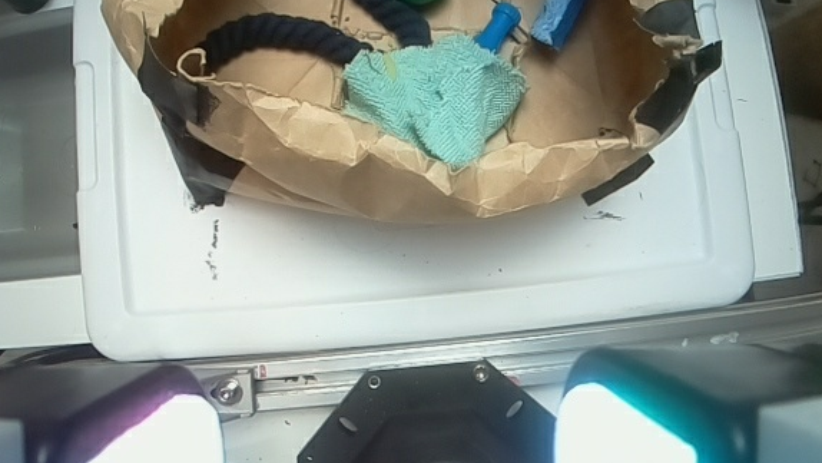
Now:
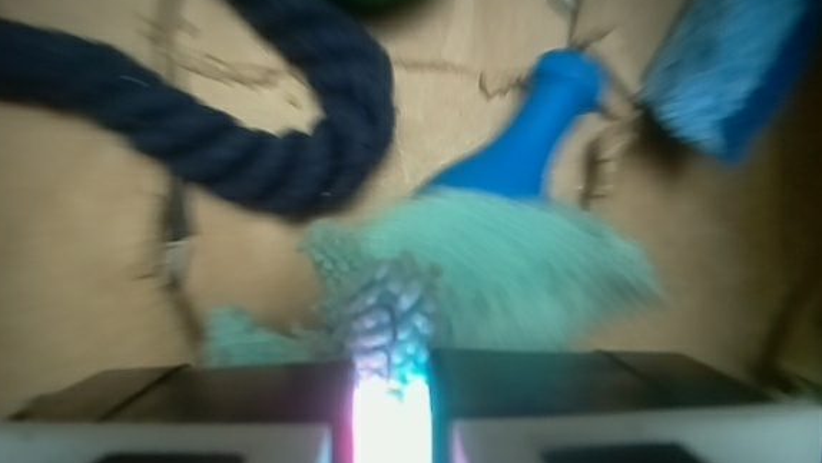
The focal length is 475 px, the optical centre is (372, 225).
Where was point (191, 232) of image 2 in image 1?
[347, 79]
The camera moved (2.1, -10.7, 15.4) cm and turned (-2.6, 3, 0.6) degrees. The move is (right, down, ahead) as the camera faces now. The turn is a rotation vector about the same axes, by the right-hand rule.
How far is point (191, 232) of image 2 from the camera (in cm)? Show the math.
Match in image 1: (347, 79)
Lens distortion: small
Corrected for the turn = (347, 79) rotated by (2.6, -3, -0.6) degrees = (320, 55)
Disparity in y = 55 − 232 = -177 px
Pixels from centre = 55 − 225 = -170 px
Depth = (focal length × move down − pixels from centre × move ahead) ÷ disparity = (475 × (-10.7) − (-170) × 15.4) ÷ (-177) = (-5082.5 − (-2618)) ÷ (-177) = -2464.5 ÷ (-177) = 13.9 cm
